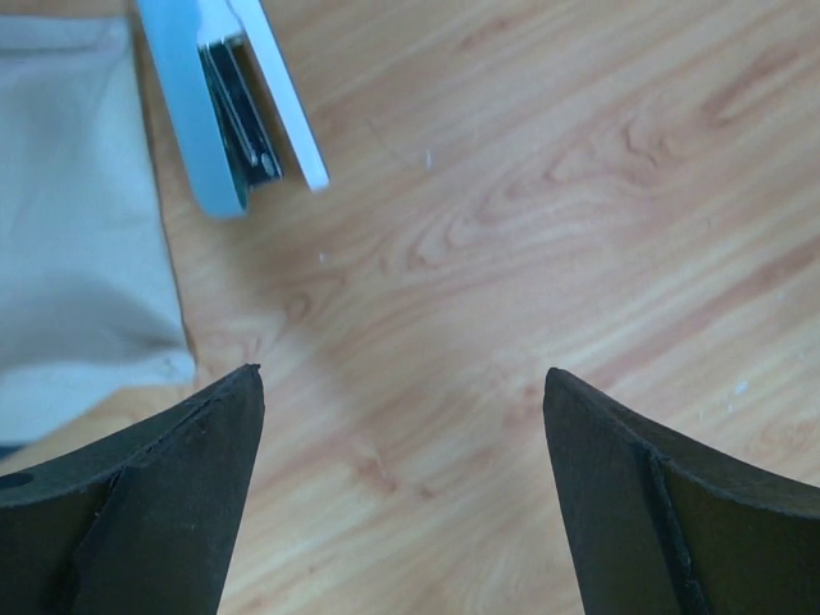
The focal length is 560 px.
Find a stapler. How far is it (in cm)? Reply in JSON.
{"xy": [199, 31], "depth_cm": 19.5}
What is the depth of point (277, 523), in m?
0.291
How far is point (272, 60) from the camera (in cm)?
20.0
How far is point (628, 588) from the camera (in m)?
0.093
